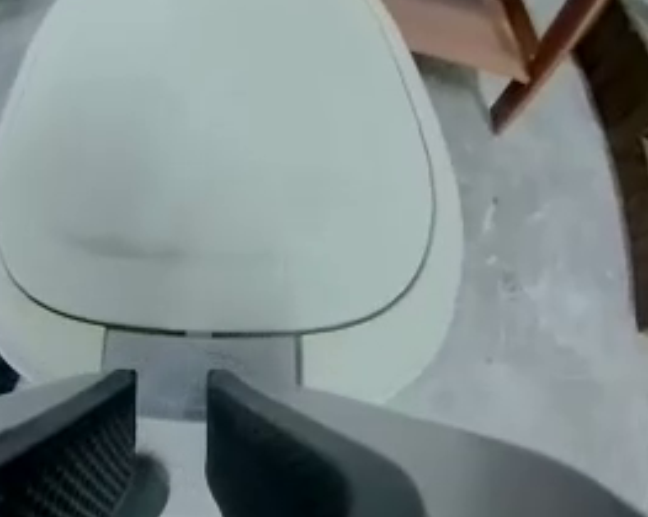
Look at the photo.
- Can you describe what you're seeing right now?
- I'm looking down past my gripper at a large, pale, rounded object that looks like a closed toilet lid, on a grey floor with some brown wooden pieces off to the right.
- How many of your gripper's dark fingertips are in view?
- Two of my dark fingertips are in view.
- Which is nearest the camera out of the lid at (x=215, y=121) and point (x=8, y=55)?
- Measured from the camera, the closer of the lid at (x=215, y=121) and point (x=8, y=55) is the lid at (x=215, y=121).
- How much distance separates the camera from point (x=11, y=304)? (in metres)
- Measured from the camera, point (x=11, y=304) is 0.110 m away.
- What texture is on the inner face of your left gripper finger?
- A ridged, grid-like texture
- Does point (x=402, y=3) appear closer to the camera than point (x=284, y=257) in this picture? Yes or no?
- no
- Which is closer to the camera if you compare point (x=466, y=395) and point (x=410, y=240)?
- In this photo, of point (x=466, y=395) and point (x=410, y=240), the one closer to the camera is point (x=410, y=240).
